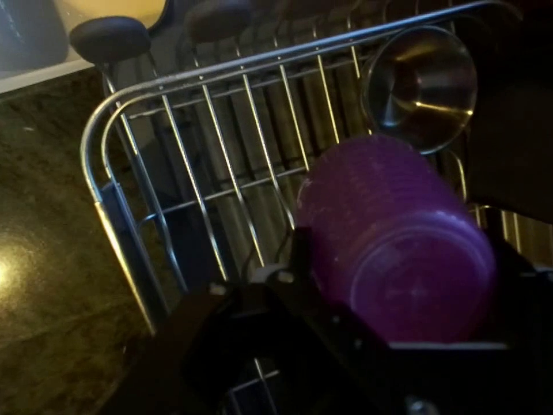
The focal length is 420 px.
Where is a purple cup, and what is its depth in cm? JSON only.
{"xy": [405, 264], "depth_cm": 13.5}
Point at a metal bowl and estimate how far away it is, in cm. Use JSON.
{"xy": [420, 82], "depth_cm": 34.0}
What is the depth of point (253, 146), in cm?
35.0
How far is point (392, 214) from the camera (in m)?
0.136
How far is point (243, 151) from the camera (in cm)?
34.9
